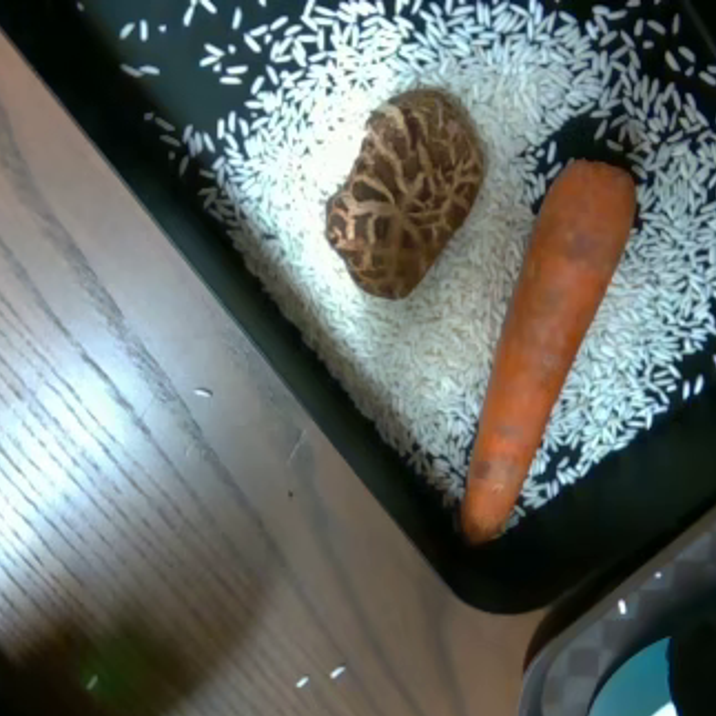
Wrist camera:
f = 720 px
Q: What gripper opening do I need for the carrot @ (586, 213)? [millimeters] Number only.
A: 24
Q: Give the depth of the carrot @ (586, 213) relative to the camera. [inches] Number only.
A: 8.7
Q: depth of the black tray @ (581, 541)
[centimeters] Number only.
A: 26.2
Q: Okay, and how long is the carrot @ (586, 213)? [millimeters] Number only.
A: 135
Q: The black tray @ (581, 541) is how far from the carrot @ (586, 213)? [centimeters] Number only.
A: 11.7
